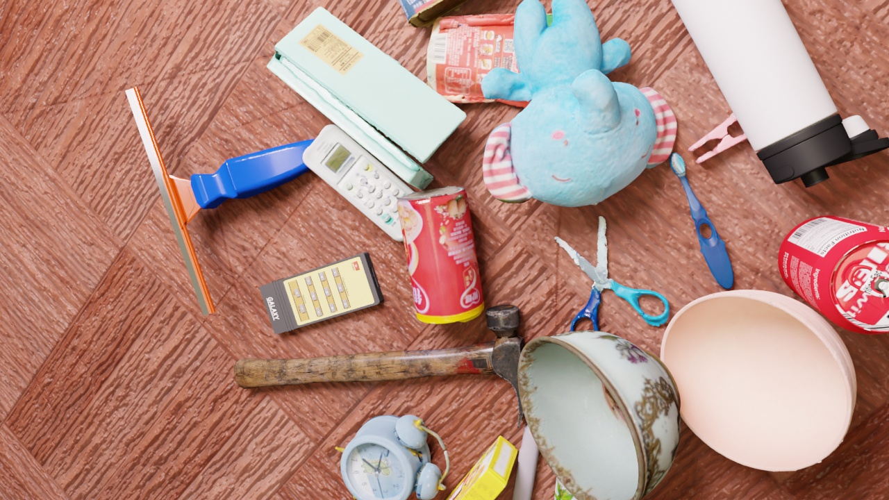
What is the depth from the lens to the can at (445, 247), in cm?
60.7
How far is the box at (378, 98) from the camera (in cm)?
61.4
